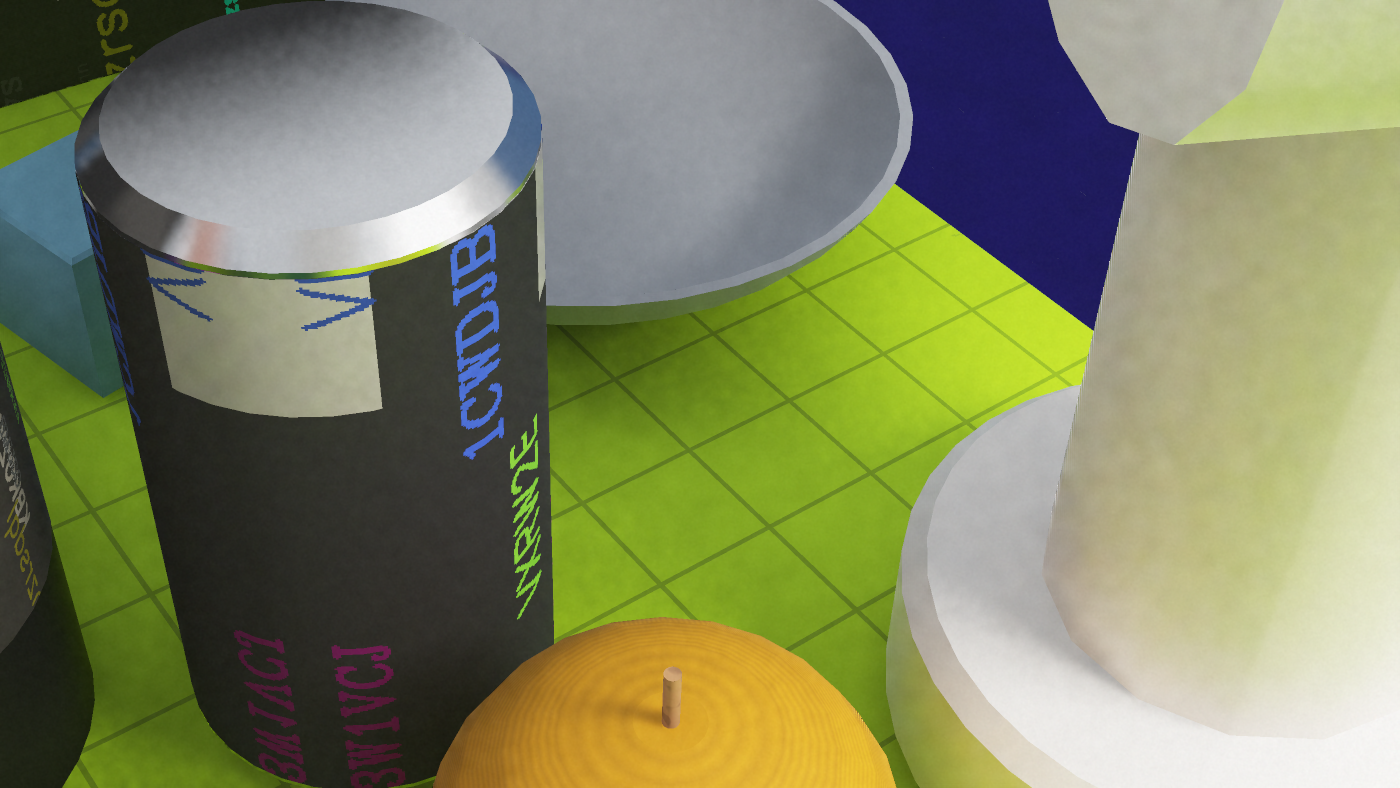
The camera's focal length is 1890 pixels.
In terms of distance from the camera, does point (1261,11) exceed the can at (333,372)? Return a boolean.
Answer: False
Next, the distance between the can at (333,372) and point (295,31). Use m.
Answer: 0.058 metres.
Which is closest to the camera between point (173,627) and point (295,31)?
Answer: Point (295,31).
What's the z-distance of point (726,704) from the camera? Use m.
Answer: 0.262 metres.
For this image, determine the depth of point (782,619). Use m.
Answer: 0.361 metres.
